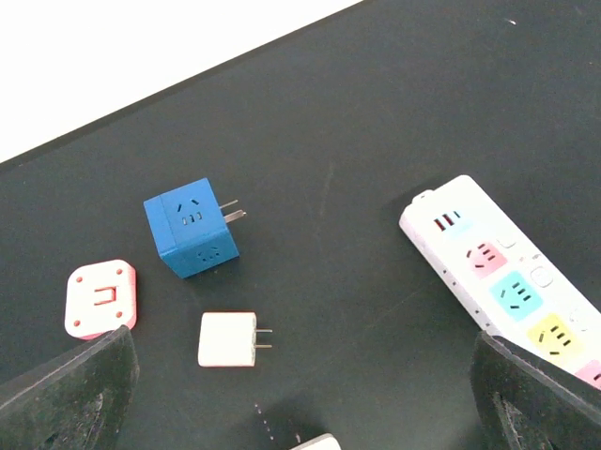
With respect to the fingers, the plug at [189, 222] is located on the left.
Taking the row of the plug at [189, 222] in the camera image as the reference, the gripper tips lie below it.
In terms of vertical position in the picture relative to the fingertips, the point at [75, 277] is further up.
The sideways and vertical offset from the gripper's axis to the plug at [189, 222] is 96 mm left and 56 mm down.
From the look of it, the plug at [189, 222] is 304 mm from the camera.
